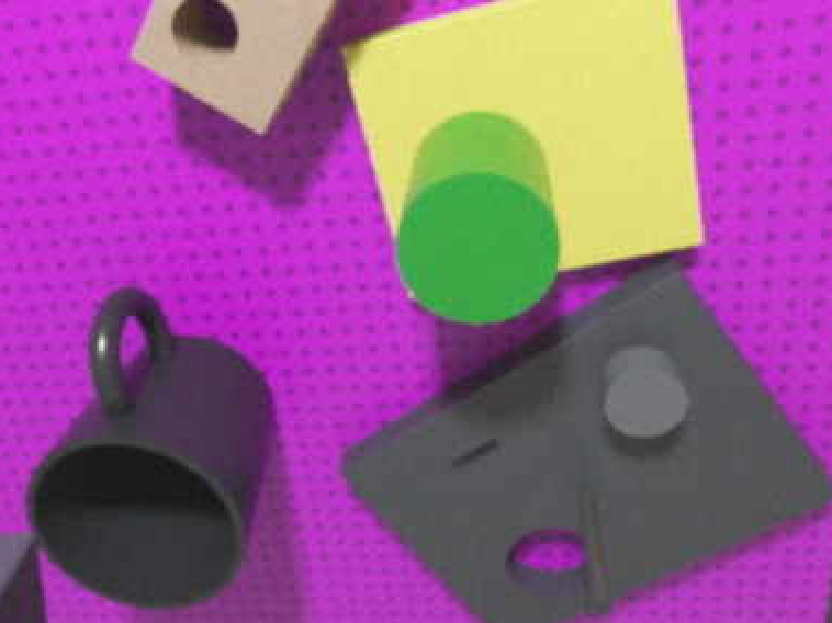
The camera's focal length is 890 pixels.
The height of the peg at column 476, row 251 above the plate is 5.5 cm.
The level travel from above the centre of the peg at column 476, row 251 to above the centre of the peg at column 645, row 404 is 8.9 cm.
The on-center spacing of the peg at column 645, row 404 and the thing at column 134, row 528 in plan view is 16.6 cm.
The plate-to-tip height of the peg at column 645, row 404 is 1.5 cm.
